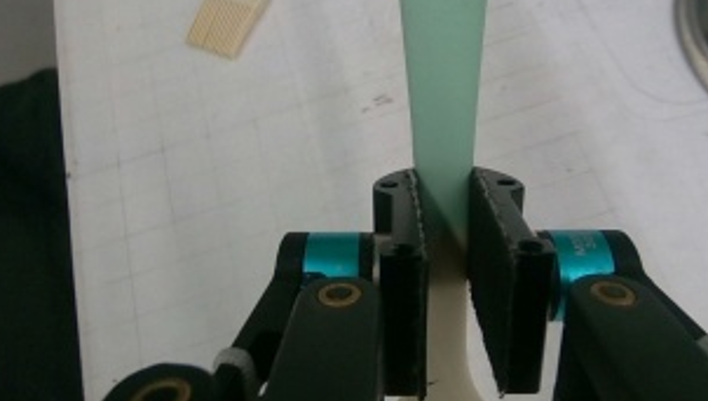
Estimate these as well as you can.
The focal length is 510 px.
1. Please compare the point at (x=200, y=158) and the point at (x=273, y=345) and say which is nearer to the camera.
point at (x=273, y=345)
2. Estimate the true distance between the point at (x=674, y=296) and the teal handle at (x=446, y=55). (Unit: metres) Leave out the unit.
0.173
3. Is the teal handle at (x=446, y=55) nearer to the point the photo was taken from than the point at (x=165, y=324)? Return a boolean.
true
